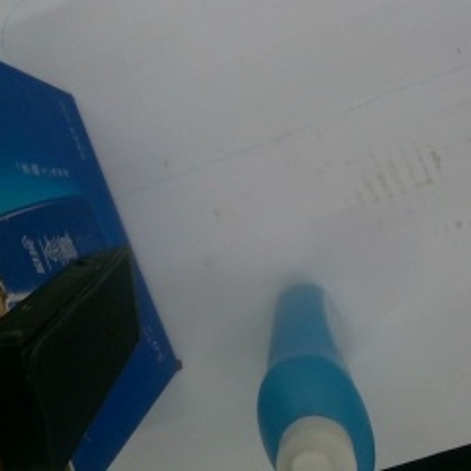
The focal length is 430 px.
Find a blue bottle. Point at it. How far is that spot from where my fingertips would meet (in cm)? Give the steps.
Where the fingertips would meet: at (315, 264), depth ~ 11.4 cm
Blue bottle: at (313, 389), depth ~ 18.5 cm
Ahead = object depth - fingertip depth = 18.5 - 11.4 = 7.1 cm
Right of the fingertips ~ 0.5 cm
Down from the fingertips ~ 5.9 cm
Straight-line distance = sqrt(ahead**2 + right**2 + down**2) = sqrt(7.1**2 + 0.5**2 + 5.9**2) = 9.2 cm
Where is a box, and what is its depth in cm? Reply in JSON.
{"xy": [36, 212], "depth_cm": 23.4}
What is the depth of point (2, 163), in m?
0.221
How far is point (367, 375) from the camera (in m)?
0.357
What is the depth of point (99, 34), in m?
0.335
